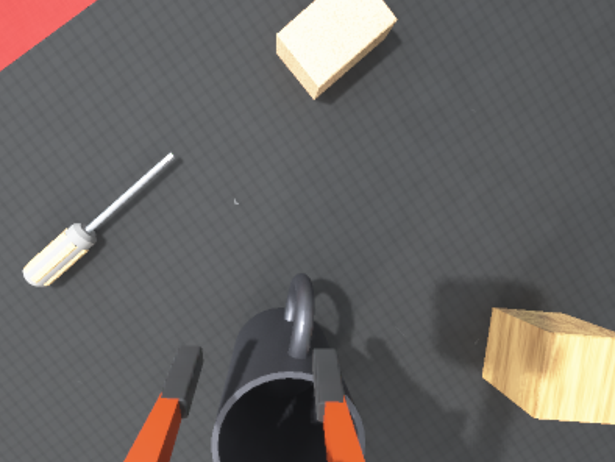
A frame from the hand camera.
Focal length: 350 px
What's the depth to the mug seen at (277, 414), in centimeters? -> 23.6 cm
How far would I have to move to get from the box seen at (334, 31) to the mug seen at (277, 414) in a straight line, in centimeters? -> 25.5 cm
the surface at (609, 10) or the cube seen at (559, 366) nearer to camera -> the cube seen at (559, 366)
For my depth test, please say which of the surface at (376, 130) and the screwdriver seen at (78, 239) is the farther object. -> the surface at (376, 130)
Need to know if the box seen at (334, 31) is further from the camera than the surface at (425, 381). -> no
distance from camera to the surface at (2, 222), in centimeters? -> 23.1 cm
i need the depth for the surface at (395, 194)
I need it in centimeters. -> 26.2 cm
